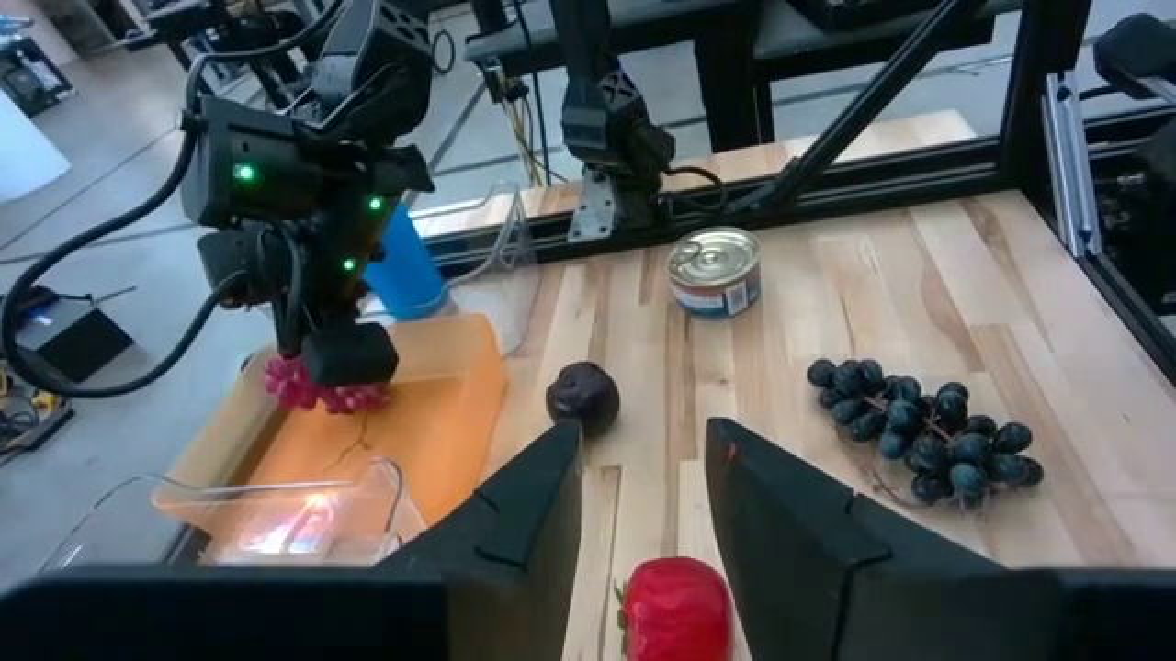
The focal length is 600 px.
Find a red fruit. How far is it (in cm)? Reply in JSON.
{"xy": [675, 603], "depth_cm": 30.7}
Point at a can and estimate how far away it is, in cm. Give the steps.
Location: (712, 267)
Edges: (667, 272), (759, 272)
Size in pixels = 759 - 667 = 92 px
Actual size ~ 8.0 cm
Distance = focal length * actual size / size in pixels = 600 * 8.0 / 92 = 52.2 cm
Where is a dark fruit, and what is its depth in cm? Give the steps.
Location: (581, 393)
Edges: (558, 380), (613, 420)
Size in pixels = sqrt((613 - 558)**2 + (420 - 380)**2) = 68 px
Actual size ~ 5.3 cm
Distance = focal length * actual size / size in pixels = 600 * 5.3 / 68 = 46.8 cm
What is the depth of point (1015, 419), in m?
0.39
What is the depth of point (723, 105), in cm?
89.6
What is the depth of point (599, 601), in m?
0.38
